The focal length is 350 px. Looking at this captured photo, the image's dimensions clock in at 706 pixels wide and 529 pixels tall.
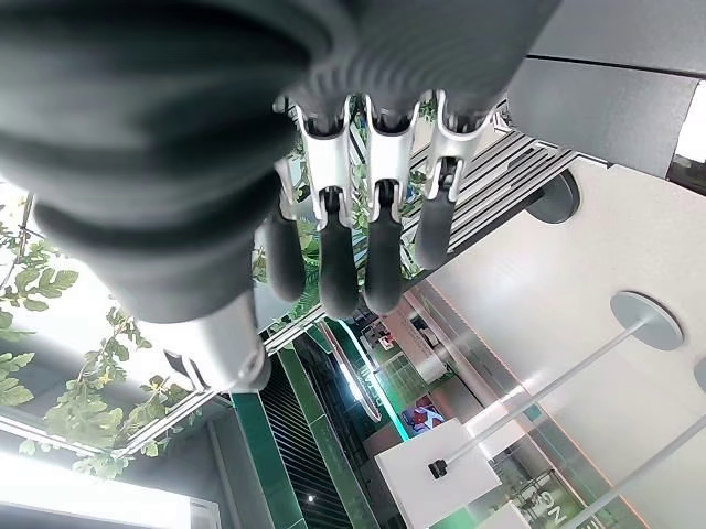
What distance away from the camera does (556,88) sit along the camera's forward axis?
1.933 ft

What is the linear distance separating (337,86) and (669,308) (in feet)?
6.70

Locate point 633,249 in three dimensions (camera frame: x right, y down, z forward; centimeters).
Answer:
(127.2, -13.6, 149.4)

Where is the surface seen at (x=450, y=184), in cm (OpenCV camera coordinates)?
(4.2, -3.6, 12.9)

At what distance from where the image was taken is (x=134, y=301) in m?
0.07

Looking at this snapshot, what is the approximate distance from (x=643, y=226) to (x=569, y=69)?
121.3cm

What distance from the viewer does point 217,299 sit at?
0.07m

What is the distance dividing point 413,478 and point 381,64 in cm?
136.4

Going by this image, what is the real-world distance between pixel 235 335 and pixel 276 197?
3.4 centimetres

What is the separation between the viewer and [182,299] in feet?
0.22

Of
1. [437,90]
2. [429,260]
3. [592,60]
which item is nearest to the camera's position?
[437,90]

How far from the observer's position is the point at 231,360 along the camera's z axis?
88 millimetres

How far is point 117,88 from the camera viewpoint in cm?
4.3

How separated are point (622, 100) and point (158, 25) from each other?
67.5 centimetres

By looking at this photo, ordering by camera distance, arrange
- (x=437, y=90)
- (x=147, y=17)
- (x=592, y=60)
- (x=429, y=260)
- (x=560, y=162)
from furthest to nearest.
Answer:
(x=560, y=162) → (x=592, y=60) → (x=429, y=260) → (x=437, y=90) → (x=147, y=17)

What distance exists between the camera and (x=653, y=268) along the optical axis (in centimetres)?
146.3

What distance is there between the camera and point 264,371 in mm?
100

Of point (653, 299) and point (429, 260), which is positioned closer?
point (429, 260)

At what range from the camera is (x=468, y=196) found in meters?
0.85

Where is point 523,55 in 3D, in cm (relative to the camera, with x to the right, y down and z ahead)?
(3.6, -4.4, 6.8)

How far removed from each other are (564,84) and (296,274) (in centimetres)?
66.3

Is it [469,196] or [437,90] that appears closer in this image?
[437,90]

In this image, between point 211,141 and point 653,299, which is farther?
point 653,299
